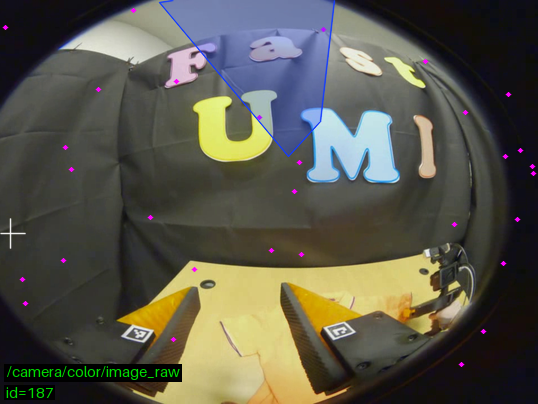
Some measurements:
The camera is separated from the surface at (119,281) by 57cm.
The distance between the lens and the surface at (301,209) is 65cm.
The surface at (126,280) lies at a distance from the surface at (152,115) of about 96cm.
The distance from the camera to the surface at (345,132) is 55cm.
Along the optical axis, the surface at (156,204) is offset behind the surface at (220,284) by 12cm.
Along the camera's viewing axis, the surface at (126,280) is 62cm out.
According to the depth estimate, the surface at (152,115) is 60cm from the camera.
